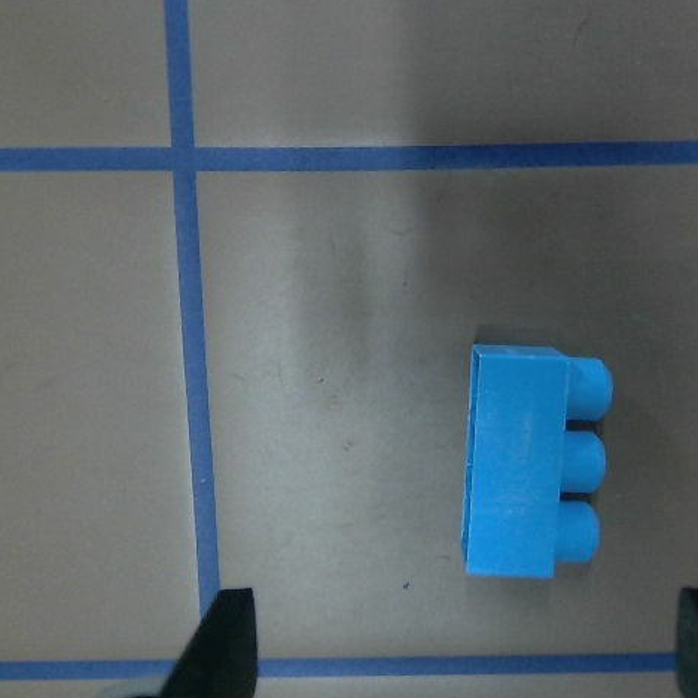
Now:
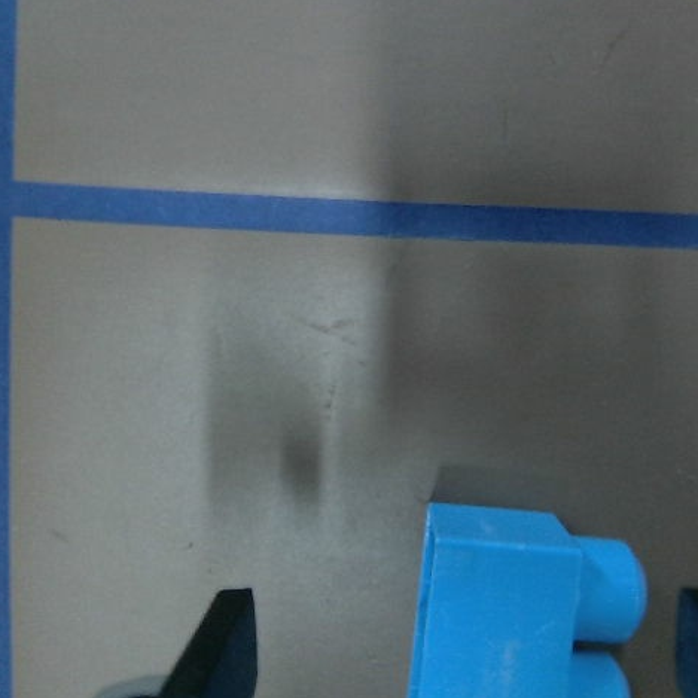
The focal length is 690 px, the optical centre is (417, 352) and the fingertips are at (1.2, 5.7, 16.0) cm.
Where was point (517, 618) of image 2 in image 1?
[531, 400]
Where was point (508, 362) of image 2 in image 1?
[519, 249]
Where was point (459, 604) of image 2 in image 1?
[495, 394]
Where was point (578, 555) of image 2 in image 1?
[566, 361]
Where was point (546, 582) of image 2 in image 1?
[548, 378]
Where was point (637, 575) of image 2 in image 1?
[606, 375]
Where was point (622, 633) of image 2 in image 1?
[598, 412]
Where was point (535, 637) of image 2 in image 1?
[542, 412]
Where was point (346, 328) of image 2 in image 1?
[413, 232]
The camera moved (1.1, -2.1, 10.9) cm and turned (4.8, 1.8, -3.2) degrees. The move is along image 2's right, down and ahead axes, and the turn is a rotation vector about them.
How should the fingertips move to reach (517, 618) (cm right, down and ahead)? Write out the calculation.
Same point in image 1: (531, 400)
Lens distortion: small
Corrected for the turn = (531, 400) rotated by (-4.8, -1.8, 3.2) degrees = (505, 464)
Disparity in y = 464 - 618 = -154 px
Pixels from centre = 464 - 352 = 112 px
Depth = (focal length × move down - pixels from centre × move ahead) / disparity = (690 × (-2.1) - 112 × 10.9) / (-154) = (-1449 - 1220.8) / (-154) = -2669.8 / (-154) = 17.3 cm
Right of the camera = (x - centre x) × depth / focal length = (517 - 417) × 17.3 / 690 = 2.5 cm
Down from the camera = (y - centre y) × depth / focal length = (618 - 352) × 17.3 / 690 = 6.7 cm
Offset = (right, down, depth) - fingertips = (2.5, 6.7, 17.3) - (1.2, 5.7, 16.0) = (1.3, 1.0, 1.3) cm
If I closed now, would that point be between the fingertips? maybe
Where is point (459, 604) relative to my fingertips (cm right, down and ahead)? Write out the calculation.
Same point in image 1: (495, 394)
Lens distortion: small
Corrected for the turn = (495, 394) rotated by (-4.8, -1.8, 3.2) degrees = (470, 456)
Disparity in y = 456 - 604 = -148 px
Pixels from centre = 456 - 352 = 104 px
Depth = (focal length × move down - pixels from centre × move ahead) / disparity = (690 × (-2.1) - 104 × 10.9) / (-148) = (-1449 - 1133.6) / (-148) = -2582.6 / (-148) = 17.4 cm
Right of the camera = (x - centre x) × depth / focal length = (459 - 417) × 17.4 / 690 = 1.1 cm
Down from the camera = (y - centre y) × depth / focal length = (604 - 352) × 17.4 / 690 = 6.4 cm
Offset = (right, down, depth) - fingertips = (1.1, 6.4, 17.4) - (1.2, 5.7, 16.0) = (-0.1, 0.7, 1.4) cm
If I closed now, would that point be between the fingertips? maybe
